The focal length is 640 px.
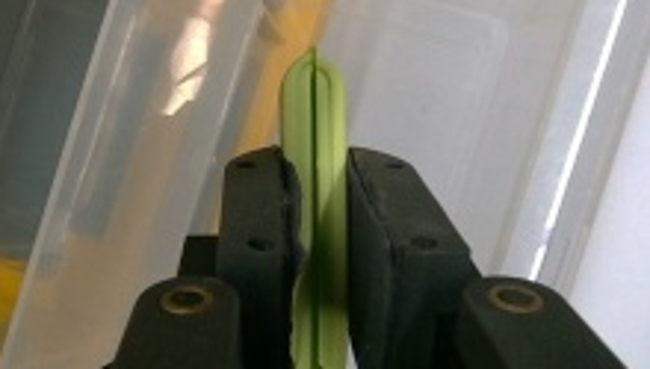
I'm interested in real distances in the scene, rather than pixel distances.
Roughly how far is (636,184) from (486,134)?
0.210ft

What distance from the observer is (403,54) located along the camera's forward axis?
0.967 feet

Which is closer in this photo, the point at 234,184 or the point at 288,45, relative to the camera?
the point at 234,184

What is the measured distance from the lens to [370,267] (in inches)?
3.50

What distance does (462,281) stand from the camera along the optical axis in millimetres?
82

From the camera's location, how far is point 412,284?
0.265ft

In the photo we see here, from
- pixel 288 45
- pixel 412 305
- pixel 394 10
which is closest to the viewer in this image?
pixel 412 305

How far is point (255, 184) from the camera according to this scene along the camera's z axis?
96mm

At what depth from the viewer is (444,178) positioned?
0.288 m

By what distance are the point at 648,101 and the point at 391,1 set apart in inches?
4.60

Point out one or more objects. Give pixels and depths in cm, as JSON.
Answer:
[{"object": "open drawer", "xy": [444, 39], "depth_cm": 29.3}]

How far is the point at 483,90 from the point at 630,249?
0.296ft

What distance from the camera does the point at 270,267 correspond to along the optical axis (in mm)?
81

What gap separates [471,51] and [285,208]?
220 mm

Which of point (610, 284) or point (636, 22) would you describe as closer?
point (636, 22)

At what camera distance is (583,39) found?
8.9cm

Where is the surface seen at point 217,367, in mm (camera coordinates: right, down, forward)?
(-11, 18, 63)

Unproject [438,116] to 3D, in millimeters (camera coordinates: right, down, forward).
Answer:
(50, -30, 291)
